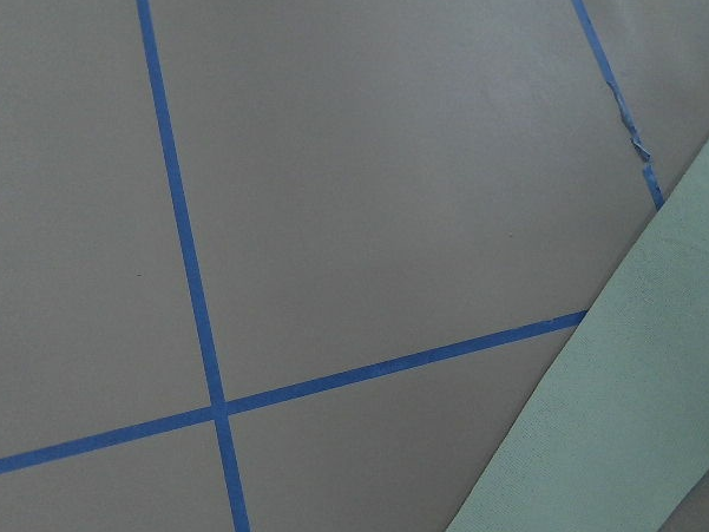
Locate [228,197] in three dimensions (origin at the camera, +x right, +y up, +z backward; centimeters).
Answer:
(-10.1, 5.5, -44.2)

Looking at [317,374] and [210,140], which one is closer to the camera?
[317,374]

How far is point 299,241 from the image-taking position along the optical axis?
0.438m

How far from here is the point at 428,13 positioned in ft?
1.670

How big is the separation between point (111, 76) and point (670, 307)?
0.503m

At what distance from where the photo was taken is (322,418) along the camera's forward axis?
1.325 ft

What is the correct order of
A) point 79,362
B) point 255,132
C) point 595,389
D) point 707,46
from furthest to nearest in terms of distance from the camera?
point 707,46 > point 255,132 > point 595,389 > point 79,362

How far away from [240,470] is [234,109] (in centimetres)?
28.7

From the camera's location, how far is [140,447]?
387 millimetres

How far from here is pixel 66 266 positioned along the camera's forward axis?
1.361 ft

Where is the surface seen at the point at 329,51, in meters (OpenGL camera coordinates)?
(-0.022, 0.190, -0.487)

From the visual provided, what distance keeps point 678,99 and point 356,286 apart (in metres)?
0.356

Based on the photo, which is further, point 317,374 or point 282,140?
point 282,140

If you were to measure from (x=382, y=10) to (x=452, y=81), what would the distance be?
9.4 cm

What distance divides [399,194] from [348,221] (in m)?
0.049

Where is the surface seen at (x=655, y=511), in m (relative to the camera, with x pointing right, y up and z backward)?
(0.227, -0.185, -0.408)

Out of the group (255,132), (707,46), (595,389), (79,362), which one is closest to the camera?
(79,362)

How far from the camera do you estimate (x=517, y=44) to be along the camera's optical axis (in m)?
0.509

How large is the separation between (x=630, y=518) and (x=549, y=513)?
64 millimetres

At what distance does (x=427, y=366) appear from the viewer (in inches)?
16.58

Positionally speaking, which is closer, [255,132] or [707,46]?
[255,132]

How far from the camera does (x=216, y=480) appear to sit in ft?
1.265

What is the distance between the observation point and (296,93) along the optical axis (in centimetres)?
47.2
